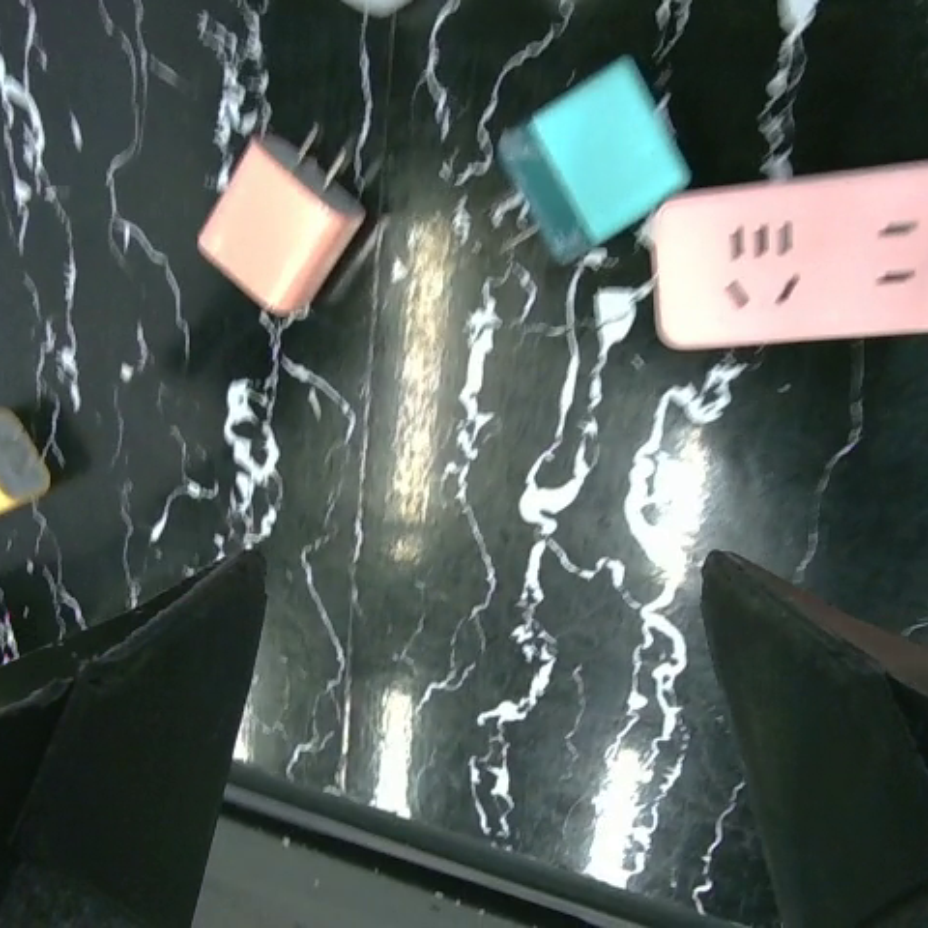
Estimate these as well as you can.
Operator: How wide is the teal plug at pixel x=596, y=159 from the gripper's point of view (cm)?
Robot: 4.4 centimeters
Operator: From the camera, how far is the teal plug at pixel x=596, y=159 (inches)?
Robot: 8.6 inches
